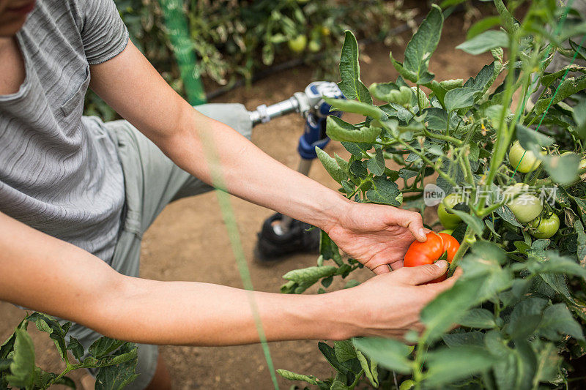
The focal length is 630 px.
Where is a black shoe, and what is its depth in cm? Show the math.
Pixel: (285, 240)
Endpoints: (256, 244), (319, 235)
Apparent size = √((319 − 256)² + (244 − 235)²) = 64 px
Actual size ≈ 16.8 cm
Depth = focal length × actual size / apparent size = 630 × 16.8 / 64 = 165.4 cm
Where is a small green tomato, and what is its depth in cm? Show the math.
Pixel: (523, 203)
Endpoints: (510, 186), (535, 218)
Apparent size = √((535 − 510)² + (218 − 186)²) = 41 px
Actual size ≈ 5.2 cm
Depth = focal length × actual size / apparent size = 630 × 5.2 / 41 = 79.9 cm
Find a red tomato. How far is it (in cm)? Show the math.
Pixel: (431, 251)
Endpoints: (403, 262), (457, 241)
Apparent size = √((457 − 403)² + (262 − 241)²) = 58 px
Actual size ≈ 8.1 cm
Depth = focal length × actual size / apparent size = 630 × 8.1 / 58 = 88.0 cm
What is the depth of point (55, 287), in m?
0.81
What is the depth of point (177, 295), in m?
0.87
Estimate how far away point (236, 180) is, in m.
1.09
